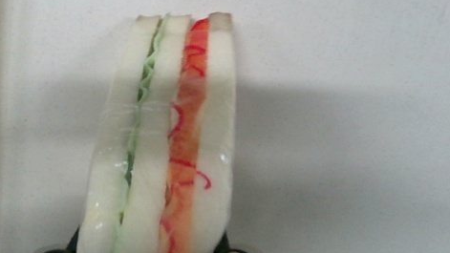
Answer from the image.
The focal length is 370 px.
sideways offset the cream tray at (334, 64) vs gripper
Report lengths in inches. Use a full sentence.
Centering the tool tip on the cream tray at (334, 64) calls for a sideways translation of 3.7 in to the right.
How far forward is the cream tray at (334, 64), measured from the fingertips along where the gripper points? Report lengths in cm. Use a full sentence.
The forward distance from the fingertips along the approach axis to the cream tray at (334, 64) is 4.6 cm.
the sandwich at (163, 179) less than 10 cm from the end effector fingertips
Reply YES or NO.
YES.
